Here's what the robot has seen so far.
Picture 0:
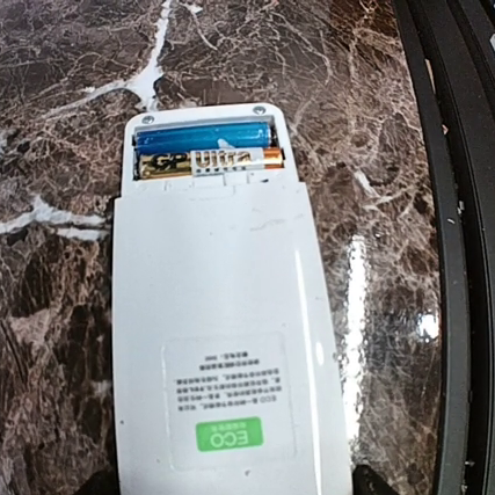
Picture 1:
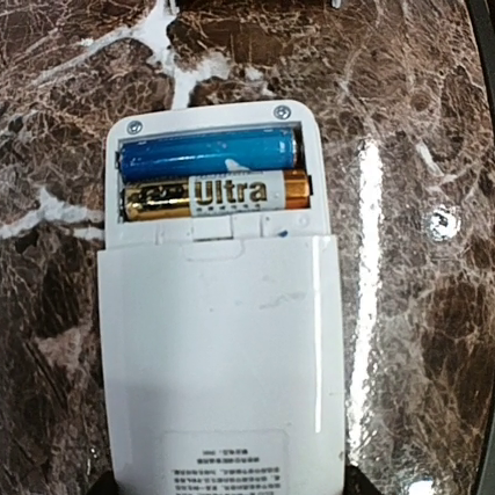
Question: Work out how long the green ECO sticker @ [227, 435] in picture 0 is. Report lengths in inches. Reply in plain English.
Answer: End to end, the green ECO sticker @ [227, 435] in picture 0 spans about 0.6 inches.

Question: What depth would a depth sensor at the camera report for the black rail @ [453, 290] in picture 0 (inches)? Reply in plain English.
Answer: Looking through the camera, the black rail @ [453, 290] in picture 0 is about 4.5 inches away.

